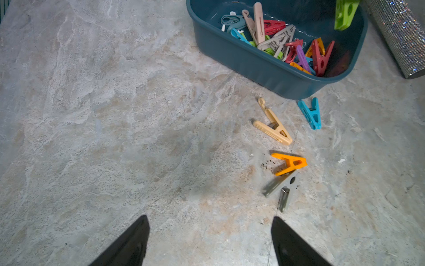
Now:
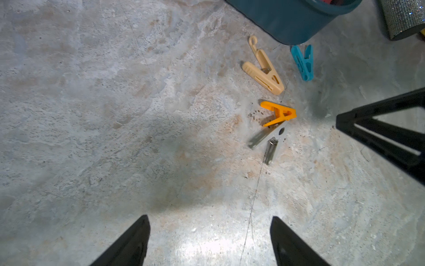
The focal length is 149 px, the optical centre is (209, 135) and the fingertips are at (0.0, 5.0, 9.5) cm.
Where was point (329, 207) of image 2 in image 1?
[354, 258]
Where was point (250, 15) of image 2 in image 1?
[257, 81]
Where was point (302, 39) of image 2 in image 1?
[306, 95]
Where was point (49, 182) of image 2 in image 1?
[110, 224]
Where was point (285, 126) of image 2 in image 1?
[296, 175]
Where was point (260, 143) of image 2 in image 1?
[273, 191]
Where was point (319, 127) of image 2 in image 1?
[333, 172]
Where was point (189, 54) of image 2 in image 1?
[209, 118]
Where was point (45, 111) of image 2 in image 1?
[110, 171]
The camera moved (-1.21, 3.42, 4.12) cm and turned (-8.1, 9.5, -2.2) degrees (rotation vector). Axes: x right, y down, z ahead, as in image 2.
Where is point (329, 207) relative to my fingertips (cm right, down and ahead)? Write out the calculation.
In image 1: (354, 258)
Lens distortion: small
Corrected for the turn = (354, 258) rotated by (8.1, -9.5, 2.2) degrees = (299, 218)
Parallax in x = 299 − 329 = -30 px
Pixels from centre = 299 − 209 = 90 px
Depth = (focal length × move right − pixels from centre × move ahead) / parallax = (149 × (-1.21) − 90 × 4.12) / (-30) = (-180.29 − 370.8) / (-30) = -551.09 / (-30) = 18.4 cm
Right of the camera ≈ 14.9 cm
Down from the camera ≈ 8.4 cm
Offset = (right, down, depth) − fingertips = (14.9, 8.4, 18.4) − (0.0, 5.0, 9.5) = (14.9, 3.4, 8.9) cm
Is that point where the fingertips would close? no
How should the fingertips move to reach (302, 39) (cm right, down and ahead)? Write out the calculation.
In image 1: (306, 95)
Lens distortion: small
Corrected for the turn = (306, 95) rotated by (8.1, -9.5, 2.2) degrees = (279, 79)
Parallax in y = 79 − 39 = 40 px
Pixels from centre = 79 − 135 = -56 px
Depth = (focal length × move down − pixels from centre × move ahead) / parallax = (149 × 3.42 − (-56) × 4.12) / 40 = (509.58 − (-230.72)) / 40 = 740.3 / 40 = 18.5 cm
Right of the camera ≈ 11.6 cm
Down from the camera ≈ -11.2 cm
Offset = (right, down, depth) − fingertips = (11.6, -11.2, 18.5) − (0.0, 5.0, 9.5) = (11.6, -16.2, 9.0) cm
Is that point where the fingertips would close? no
